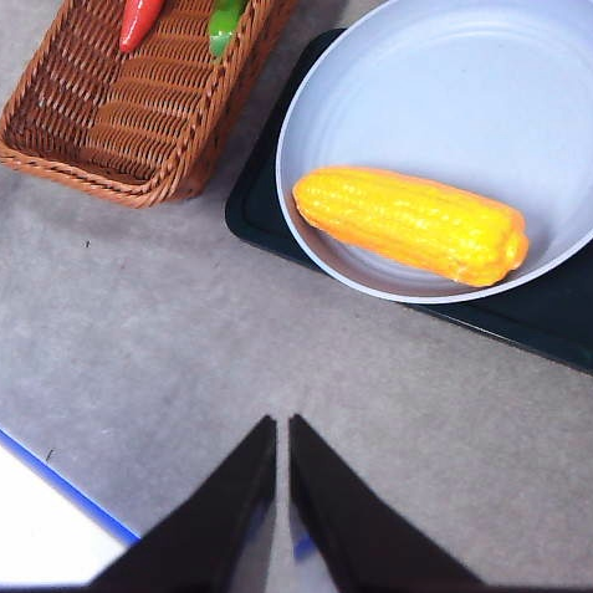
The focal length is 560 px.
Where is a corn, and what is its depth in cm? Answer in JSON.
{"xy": [453, 233], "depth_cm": 26.7}
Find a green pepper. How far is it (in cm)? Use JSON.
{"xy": [224, 21], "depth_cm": 38.0}
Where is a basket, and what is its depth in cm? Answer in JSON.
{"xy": [127, 129], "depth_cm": 43.5}
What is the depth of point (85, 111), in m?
0.455
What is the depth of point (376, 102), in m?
0.353
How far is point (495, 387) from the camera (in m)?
0.280
